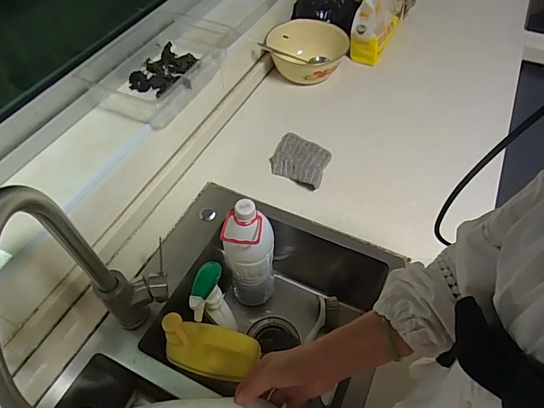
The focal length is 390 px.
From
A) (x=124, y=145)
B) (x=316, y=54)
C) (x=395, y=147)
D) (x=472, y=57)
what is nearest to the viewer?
(x=124, y=145)

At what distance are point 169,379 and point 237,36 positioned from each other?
28.51 inches

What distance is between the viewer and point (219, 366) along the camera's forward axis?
58.6 centimetres

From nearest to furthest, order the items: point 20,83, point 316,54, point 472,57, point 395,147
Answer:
point 20,83 → point 395,147 → point 316,54 → point 472,57

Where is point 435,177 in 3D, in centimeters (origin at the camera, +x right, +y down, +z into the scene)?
(33.2, -5.3, 78.7)

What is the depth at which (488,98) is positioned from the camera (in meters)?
1.037

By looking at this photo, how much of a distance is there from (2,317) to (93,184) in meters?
0.228

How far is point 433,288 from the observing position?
1.297ft

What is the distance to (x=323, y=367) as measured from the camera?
0.423 m

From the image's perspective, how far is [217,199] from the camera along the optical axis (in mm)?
760

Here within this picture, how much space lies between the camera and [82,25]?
0.872 meters

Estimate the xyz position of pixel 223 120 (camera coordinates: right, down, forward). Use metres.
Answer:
(-0.110, -0.187, 0.873)

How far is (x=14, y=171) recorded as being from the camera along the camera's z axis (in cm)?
60.1

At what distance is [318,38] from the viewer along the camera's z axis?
1.023 m

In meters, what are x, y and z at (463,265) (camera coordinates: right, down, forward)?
(0.178, 0.057, 0.360)

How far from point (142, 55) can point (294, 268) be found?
1.813 feet

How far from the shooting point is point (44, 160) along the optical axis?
615 mm

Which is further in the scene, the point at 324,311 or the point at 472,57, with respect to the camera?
the point at 472,57

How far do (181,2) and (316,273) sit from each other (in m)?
0.656

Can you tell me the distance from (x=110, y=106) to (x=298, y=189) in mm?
382

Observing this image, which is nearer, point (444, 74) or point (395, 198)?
point (395, 198)

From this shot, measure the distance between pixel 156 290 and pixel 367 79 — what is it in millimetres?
757

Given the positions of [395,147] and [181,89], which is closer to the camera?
[181,89]
